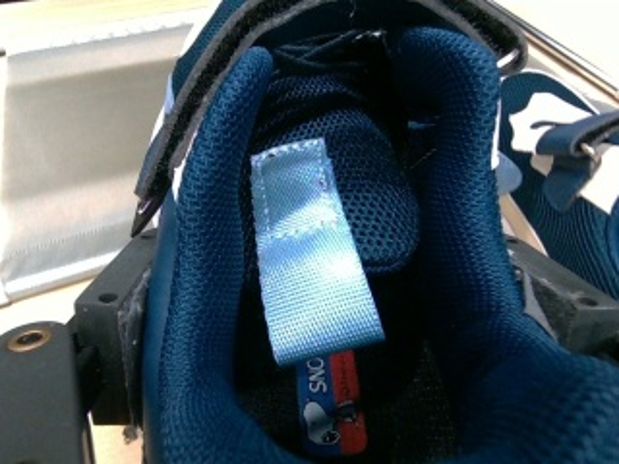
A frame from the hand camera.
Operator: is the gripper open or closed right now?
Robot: open, with its jaws on either side of the shoe
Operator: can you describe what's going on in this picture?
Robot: it's a close-up looking down into a navy blue shoe with a padded mesh opening and a light blue fabric loop. black gripper parts sit on both sides of the shoe, and part of another blue and white shoe shows at the right. there's a pale fabric-like panel in the upper left.
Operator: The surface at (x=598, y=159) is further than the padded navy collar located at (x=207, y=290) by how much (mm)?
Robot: Around 95 millimeters
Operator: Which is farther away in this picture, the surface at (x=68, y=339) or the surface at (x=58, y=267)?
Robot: The surface at (x=58, y=267)
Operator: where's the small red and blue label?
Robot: it's inside the shoe, just below the end of the light blue strap.
